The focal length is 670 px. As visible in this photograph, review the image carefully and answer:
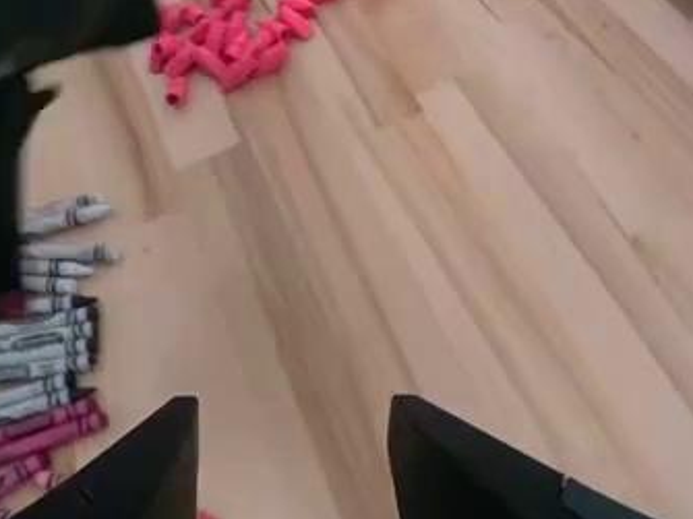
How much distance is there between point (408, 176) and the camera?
357mm

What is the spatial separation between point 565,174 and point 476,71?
8.0 cm

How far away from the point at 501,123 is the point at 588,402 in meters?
0.15

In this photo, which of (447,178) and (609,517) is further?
(447,178)

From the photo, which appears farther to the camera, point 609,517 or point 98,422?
point 98,422

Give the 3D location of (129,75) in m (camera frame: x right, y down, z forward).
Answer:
(-0.139, -0.118, 0.420)

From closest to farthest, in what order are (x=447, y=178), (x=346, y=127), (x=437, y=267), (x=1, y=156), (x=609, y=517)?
1. (x=609, y=517)
2. (x=1, y=156)
3. (x=437, y=267)
4. (x=447, y=178)
5. (x=346, y=127)

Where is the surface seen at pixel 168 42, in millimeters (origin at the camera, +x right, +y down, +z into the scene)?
(-112, -135, 415)

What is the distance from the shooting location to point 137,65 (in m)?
0.42

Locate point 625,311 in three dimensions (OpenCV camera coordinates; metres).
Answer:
(0.117, 0.023, 0.310)

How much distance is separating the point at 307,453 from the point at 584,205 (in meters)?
0.17

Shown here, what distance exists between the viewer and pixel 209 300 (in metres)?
0.33

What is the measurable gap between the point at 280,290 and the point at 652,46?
23.0 centimetres

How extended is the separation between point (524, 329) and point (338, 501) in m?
0.11

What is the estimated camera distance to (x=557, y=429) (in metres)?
0.29

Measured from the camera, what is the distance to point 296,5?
420mm

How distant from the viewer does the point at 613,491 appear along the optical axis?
10.75 inches

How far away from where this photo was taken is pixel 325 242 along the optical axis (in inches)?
13.49

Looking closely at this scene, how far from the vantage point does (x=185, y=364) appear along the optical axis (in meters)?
0.32

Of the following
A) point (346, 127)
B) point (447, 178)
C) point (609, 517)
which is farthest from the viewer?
point (346, 127)

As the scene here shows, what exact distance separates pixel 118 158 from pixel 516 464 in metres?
0.35

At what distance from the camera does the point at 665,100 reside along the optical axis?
1.193 feet

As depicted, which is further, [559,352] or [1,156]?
[559,352]
